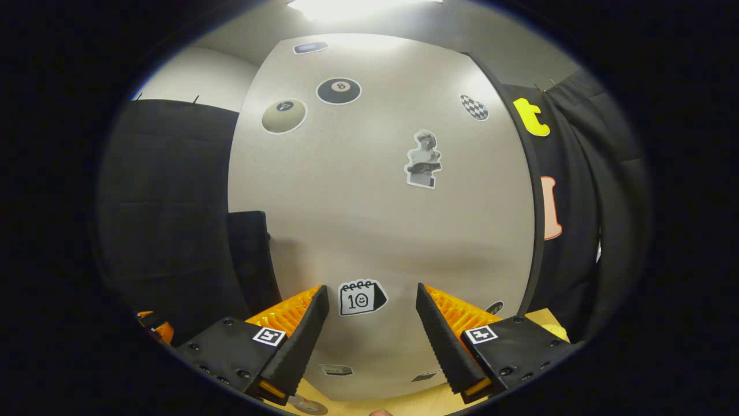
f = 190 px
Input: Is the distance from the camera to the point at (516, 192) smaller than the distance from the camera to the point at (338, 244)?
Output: No.
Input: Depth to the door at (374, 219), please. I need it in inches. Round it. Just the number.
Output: 6
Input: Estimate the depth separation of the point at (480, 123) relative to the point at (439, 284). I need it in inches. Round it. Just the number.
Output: 1
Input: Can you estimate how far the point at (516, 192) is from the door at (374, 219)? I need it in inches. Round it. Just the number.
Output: 8
